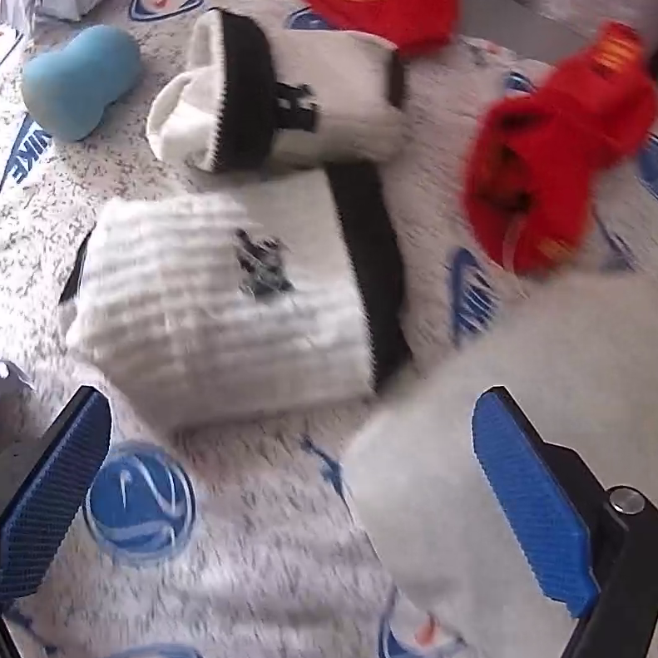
To find the blue sponge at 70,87 in a copy of this photo flipped top-to-bottom, should you look on the left or right?

Left.

A crop window is centered on the white sock at 259,95. To re-center it on the blue sponge, which way should it slide, right or left?

Left.

Suppose the patterned cloth at 218,631 moved straight down the image without any sideways drift. Would it end up in the left half of the frame?

Yes.

